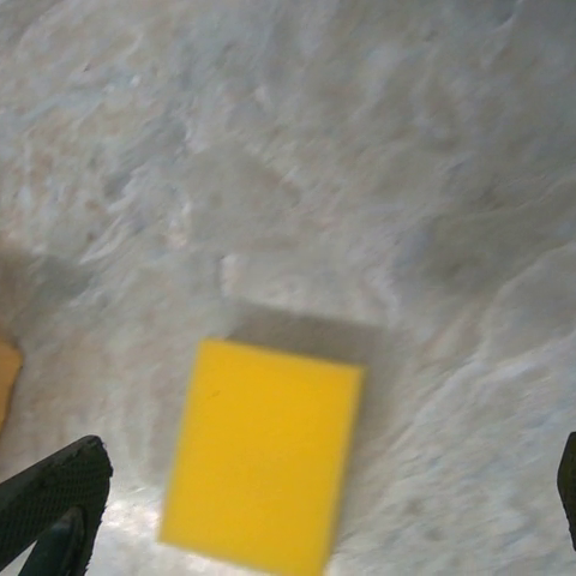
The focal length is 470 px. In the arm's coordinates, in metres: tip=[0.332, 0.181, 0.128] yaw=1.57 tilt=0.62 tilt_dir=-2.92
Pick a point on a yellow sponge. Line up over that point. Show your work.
Yellow sponge: pixel (252, 501)
Going straight down, the gripper lands at: (376, 405)
Gap right in the image ≈ -0.047 m
Gap up in the image ≈ -0.035 m
Image right, in the arm's axes = (cos(yaw), sin(yaw)) = (cos(1.57), sin(1.57)) = (0.001, 1.000)
Image up, in the arm's axes = (-sin(yaw), cos(yaw)) = (-1.000, 0.001)
Move = gap right × image right + gap up × image up = -0.047 × (0.001, 1.000) + (-0.035) × (-1.000, 0.001) = (0.035, -0.047) m
Goal = tip + move = (0.332, 0.181) + (0.035, -0.047) = (0.367, 0.134) m
Distance to move = √(0.035² + (-0.047)²) = 0.059 m
Already lined up (within 0.02 m)? 0.059 ≥ 0.02, so no
